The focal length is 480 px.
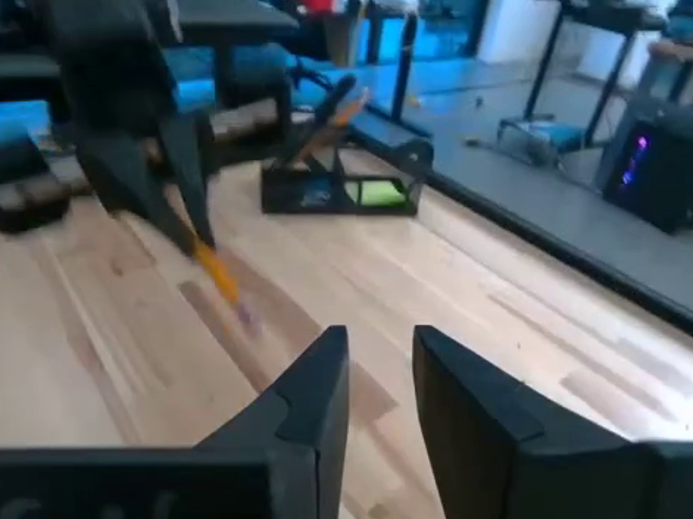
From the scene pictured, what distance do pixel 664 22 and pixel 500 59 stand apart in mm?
2694

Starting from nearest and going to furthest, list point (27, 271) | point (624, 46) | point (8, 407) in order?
point (8, 407), point (27, 271), point (624, 46)

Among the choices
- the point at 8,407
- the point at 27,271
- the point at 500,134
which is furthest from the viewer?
the point at 500,134

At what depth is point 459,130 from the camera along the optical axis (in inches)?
134.69

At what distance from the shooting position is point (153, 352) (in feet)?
1.277

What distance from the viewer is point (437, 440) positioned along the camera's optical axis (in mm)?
86

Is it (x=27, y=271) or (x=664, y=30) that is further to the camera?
(x=664, y=30)

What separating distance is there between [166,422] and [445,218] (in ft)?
1.401

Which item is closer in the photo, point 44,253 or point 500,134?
point 44,253

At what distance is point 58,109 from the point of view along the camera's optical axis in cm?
73.0

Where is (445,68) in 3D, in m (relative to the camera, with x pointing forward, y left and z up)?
(4.798, -0.992, 1.927)

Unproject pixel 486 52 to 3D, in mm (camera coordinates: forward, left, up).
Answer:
(5074, -1490, 2213)

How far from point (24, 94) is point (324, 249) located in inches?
23.09

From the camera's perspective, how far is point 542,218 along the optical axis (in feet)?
8.244

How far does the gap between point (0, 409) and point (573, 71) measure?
4.506 metres

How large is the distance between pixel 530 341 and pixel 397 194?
266 millimetres

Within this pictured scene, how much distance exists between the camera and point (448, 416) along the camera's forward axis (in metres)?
0.080

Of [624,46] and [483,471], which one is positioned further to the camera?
[624,46]

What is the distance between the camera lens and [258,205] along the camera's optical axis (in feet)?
1.980

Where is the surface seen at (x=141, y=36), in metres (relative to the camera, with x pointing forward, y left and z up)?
(0.258, 0.112, 0.122)

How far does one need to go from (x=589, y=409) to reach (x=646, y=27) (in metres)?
3.055

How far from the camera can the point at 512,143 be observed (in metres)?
3.330

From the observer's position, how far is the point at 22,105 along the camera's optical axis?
2.565 feet
